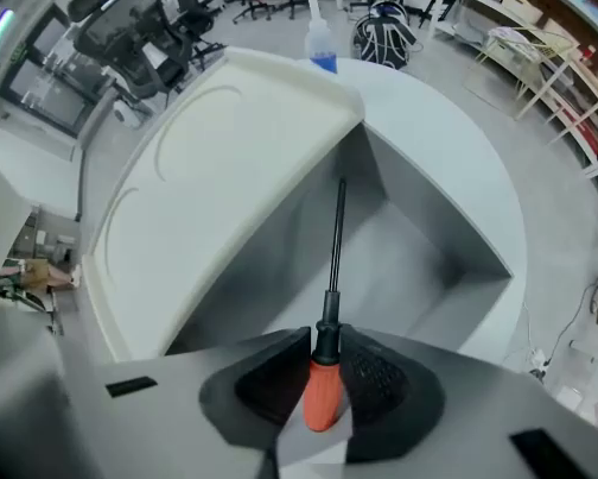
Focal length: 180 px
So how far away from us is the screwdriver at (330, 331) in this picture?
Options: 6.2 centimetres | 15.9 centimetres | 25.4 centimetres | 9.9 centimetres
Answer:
9.9 centimetres
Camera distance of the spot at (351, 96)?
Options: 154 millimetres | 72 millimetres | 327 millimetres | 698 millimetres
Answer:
72 millimetres
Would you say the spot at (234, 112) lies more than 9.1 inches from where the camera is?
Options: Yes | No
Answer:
No
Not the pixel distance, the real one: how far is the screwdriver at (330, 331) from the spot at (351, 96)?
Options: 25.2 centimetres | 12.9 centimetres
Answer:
12.9 centimetres
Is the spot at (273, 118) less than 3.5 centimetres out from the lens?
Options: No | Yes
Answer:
No
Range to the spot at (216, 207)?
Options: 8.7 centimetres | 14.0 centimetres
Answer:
8.7 centimetres
